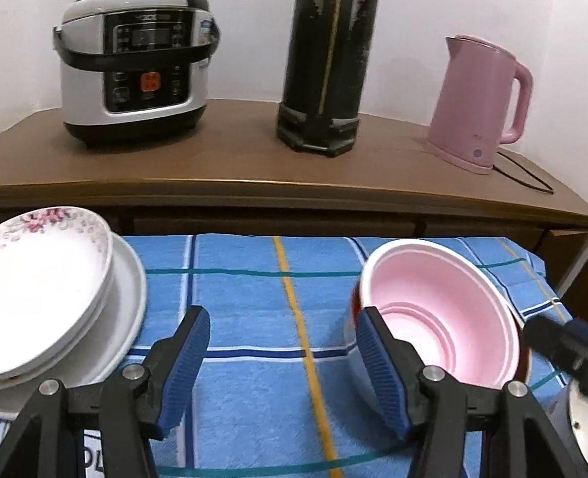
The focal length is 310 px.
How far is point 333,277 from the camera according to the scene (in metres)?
0.260

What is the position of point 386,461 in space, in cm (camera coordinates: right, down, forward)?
(5.6, 13.1, 13.8)

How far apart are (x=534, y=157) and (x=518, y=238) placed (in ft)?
1.938

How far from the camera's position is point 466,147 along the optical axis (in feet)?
1.433

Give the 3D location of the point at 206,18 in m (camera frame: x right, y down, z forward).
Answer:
(-0.105, -0.270, 0.290)

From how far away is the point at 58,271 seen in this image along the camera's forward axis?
7.75 inches

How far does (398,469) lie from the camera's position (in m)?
0.134

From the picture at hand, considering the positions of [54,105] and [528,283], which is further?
[54,105]

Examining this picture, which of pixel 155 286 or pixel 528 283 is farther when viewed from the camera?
pixel 528 283

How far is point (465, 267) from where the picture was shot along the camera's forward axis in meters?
0.191

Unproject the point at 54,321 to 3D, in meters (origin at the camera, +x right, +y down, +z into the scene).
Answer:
(-0.174, 0.062, 0.166)

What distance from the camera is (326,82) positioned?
311 millimetres

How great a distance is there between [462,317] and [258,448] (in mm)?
162

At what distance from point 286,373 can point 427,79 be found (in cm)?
74.2

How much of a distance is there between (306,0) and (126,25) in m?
0.206

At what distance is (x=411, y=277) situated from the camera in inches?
7.96

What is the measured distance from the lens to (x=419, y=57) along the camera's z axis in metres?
0.596

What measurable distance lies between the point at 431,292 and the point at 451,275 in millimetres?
19

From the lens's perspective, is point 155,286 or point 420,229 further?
point 420,229

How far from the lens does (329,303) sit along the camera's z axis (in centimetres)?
23.5

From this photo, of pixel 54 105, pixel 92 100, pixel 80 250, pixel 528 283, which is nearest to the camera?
pixel 80 250

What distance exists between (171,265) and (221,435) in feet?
0.478

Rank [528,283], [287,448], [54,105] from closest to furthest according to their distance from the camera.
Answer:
[287,448]
[528,283]
[54,105]
